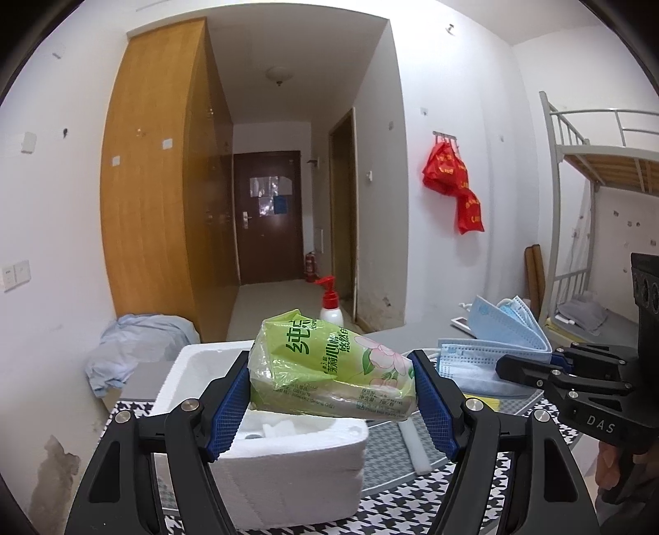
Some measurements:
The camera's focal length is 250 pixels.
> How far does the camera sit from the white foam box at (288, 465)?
0.5 feet
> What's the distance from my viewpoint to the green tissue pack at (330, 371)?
0.3 feet
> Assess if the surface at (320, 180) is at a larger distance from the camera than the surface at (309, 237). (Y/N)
N
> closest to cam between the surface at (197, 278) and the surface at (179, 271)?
the surface at (179, 271)
